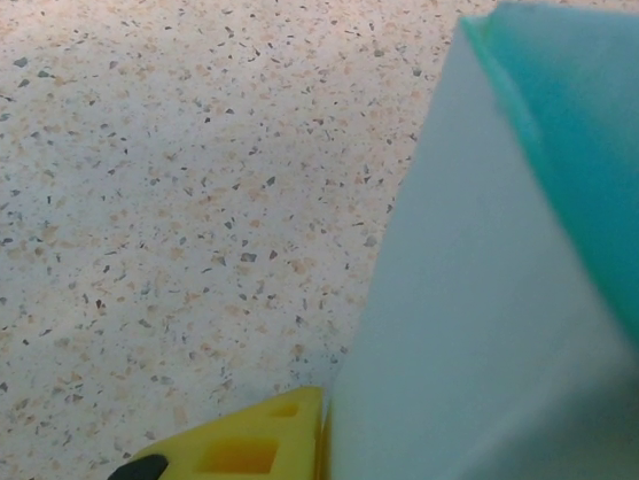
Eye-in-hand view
[request] Which has the larger distance to the camera, the spot at [115, 322] or the spot at [162, 64]?
[reply] I think the spot at [162, 64].
[request] Which has the larger distance to the camera, the spot at [274, 98] or the spot at [238, 454]?
[reply] I think the spot at [274, 98].
[request] Which has the larger distance to the camera, the spot at [84, 417] or the spot at [376, 187]?
[reply] I think the spot at [376, 187].
[request] Less than 0.2 m between the lens and the spot at [95, 120]?
[reply] Yes.
[request] distance the spot at [238, 454] and the spot at [84, 417]
[reply] That's roughly 0.070 m.
